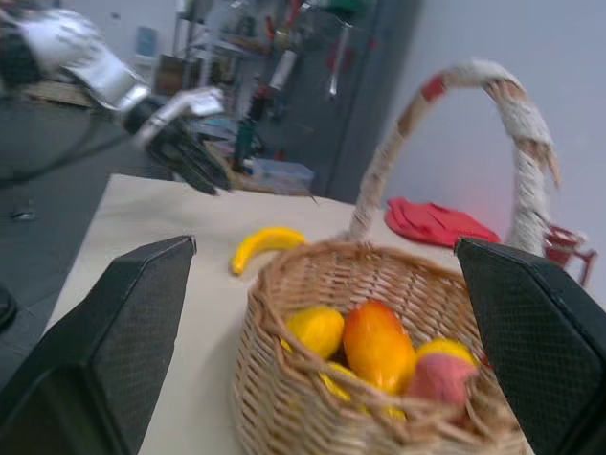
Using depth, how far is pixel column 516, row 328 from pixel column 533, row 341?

approx. 0.2 inches

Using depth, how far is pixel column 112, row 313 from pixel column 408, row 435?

approx. 5.6 inches

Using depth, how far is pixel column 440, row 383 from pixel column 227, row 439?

approx. 5.5 inches

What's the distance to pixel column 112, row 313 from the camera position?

approx. 2.4 inches

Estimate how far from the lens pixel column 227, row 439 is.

approx. 9.6 inches

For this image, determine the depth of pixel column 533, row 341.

approx. 2.7 inches

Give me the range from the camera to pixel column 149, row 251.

approx. 3.2 inches

